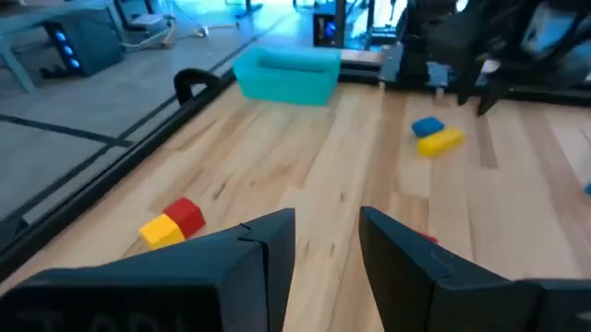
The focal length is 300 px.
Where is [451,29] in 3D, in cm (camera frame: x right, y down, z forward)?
(15.8, -14.6, 30.7)

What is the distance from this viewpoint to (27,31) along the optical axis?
2832 millimetres

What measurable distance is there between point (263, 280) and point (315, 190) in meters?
0.33

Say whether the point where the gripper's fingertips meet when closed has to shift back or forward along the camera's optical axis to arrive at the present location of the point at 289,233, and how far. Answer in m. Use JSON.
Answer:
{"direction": "back", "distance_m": 0.019}

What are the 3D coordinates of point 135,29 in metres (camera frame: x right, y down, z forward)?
(-2.081, -1.779, 3.781)

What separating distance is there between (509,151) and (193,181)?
45.1 centimetres

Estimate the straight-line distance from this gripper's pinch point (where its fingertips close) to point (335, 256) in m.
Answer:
0.21

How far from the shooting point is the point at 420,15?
50.2 centimetres

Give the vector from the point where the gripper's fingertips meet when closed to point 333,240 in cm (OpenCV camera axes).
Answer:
(2.8, 5.8, 21.6)

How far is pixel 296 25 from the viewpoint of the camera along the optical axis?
12.830 feet

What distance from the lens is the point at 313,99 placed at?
548 mm

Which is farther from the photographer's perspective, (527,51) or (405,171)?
(405,171)

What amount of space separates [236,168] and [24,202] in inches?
72.99

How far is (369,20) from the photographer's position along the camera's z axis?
2769mm

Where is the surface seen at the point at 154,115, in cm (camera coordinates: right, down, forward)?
(-111.1, -41.4, 230.2)

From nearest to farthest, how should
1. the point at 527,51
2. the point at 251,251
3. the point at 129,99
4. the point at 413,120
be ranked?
1. the point at 251,251
2. the point at 527,51
3. the point at 413,120
4. the point at 129,99

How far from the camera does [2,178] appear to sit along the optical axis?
1796 millimetres

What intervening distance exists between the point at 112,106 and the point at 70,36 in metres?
0.97

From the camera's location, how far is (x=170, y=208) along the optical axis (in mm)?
332

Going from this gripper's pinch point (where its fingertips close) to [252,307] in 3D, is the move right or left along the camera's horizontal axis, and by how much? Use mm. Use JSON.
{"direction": "left", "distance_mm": 18}

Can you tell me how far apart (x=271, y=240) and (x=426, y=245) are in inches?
1.49

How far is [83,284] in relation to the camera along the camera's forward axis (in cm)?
3.6

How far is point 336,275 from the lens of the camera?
29.4 centimetres

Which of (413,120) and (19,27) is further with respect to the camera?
(19,27)

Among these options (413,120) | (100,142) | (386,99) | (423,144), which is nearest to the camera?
(423,144)

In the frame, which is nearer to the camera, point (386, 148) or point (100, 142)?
point (386, 148)

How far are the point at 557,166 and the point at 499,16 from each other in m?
0.24
